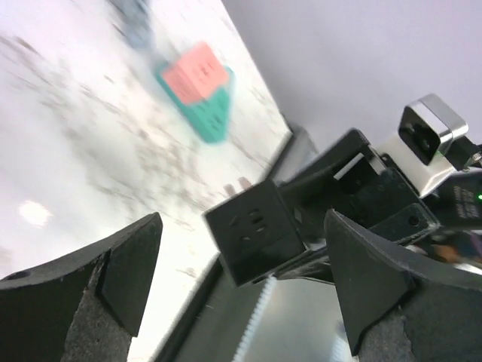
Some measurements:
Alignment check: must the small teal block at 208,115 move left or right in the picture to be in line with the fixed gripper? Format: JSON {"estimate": "right"}
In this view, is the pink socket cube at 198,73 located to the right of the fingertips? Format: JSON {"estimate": false}
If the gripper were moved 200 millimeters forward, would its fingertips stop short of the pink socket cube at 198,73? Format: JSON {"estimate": true}
